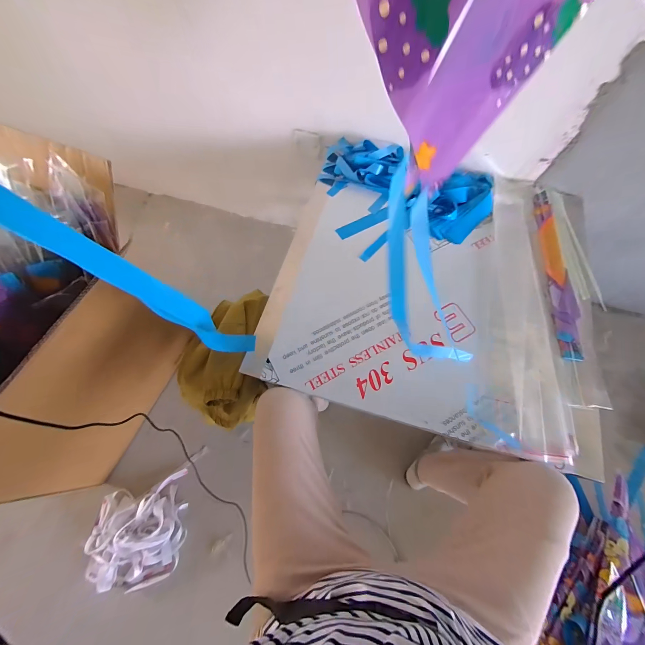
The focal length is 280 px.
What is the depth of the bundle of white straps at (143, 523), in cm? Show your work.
Edges: (186, 468), (97, 591)
Physical size ≈ 48.1 cm
Apparent size = √((186 − 97)² + (591 − 468)²) = 152 px
Distance = focal length × physical size / apparent size = 280 × 48.1 / 152 = 88.6 cm
